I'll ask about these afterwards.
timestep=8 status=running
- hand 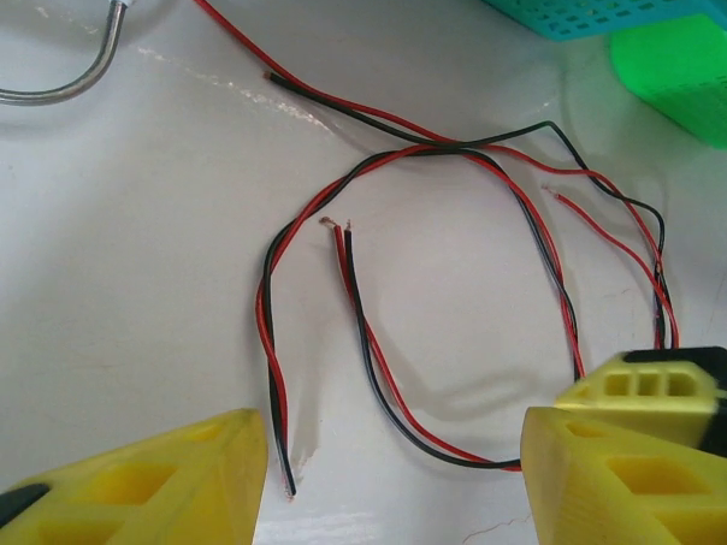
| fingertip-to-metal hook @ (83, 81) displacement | 0.11 m left, 0.06 m up, 0.11 m forward |
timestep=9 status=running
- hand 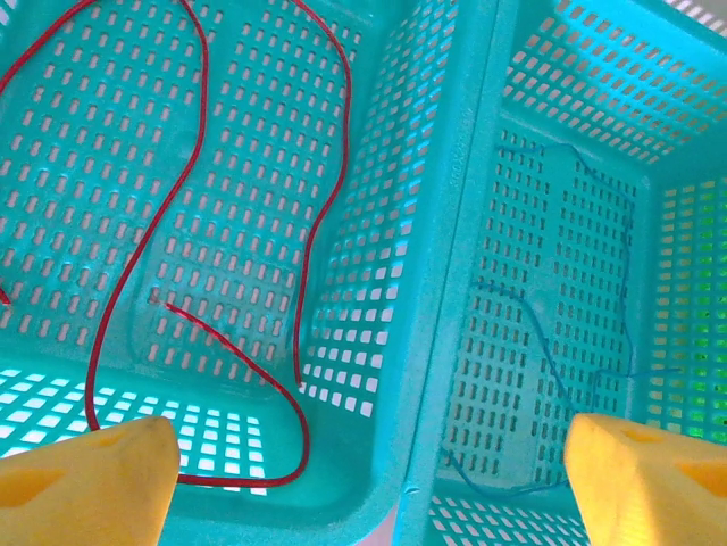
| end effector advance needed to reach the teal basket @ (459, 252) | 0.11 m |
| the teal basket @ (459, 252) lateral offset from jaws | 0.04 m right |
